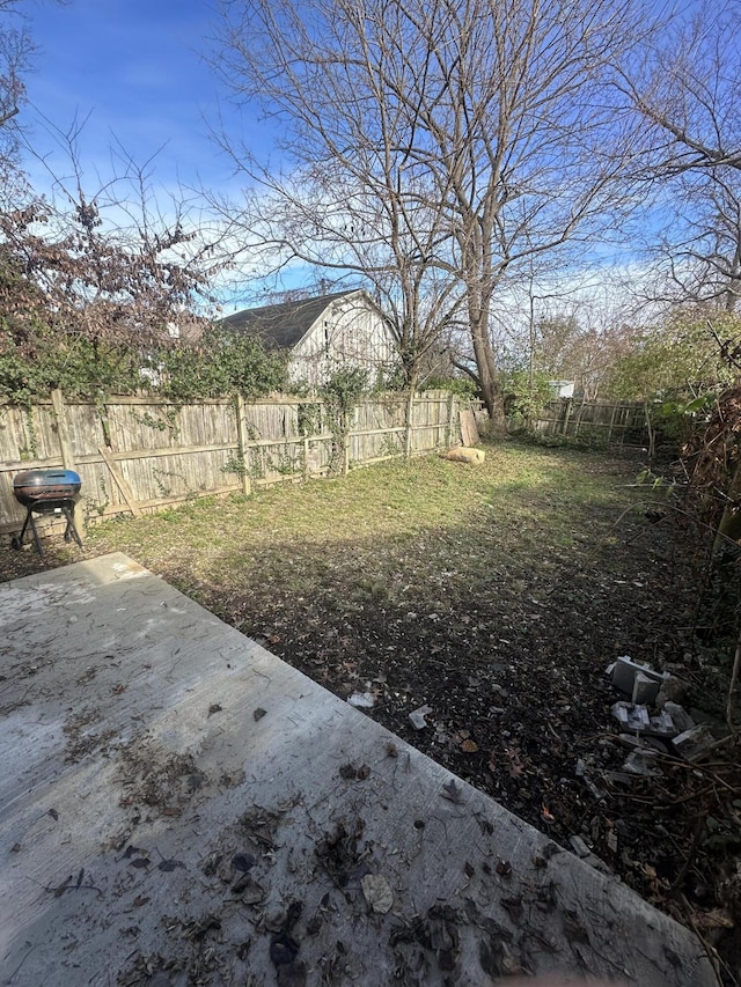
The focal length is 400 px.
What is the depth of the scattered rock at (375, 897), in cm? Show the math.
Edges: (377, 874), (377, 914)
Actual span ≈ 10.9 cm
Span in pixels = 914 − 874 = 40 px
Depth = focal length × actual span / span in pixels = 400 × 10.9 / 40 = 109.0 cm
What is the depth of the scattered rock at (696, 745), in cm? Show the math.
Edges: (677, 754), (710, 731)
Actual span ≈ 17.3 cm
Span in pixels = √((710 − 677)² + (754 − 731)²) = 40 px
Depth = focal length × actual span / span in pixels = 400 × 17.3 / 40 = 173.0 cm
